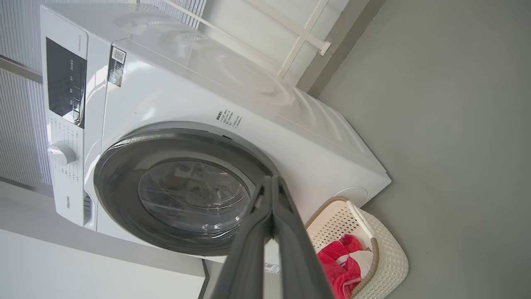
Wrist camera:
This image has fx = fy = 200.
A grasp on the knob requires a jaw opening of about 49 millimeters.
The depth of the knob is 442 millimeters.
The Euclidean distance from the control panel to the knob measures 167 millimeters.
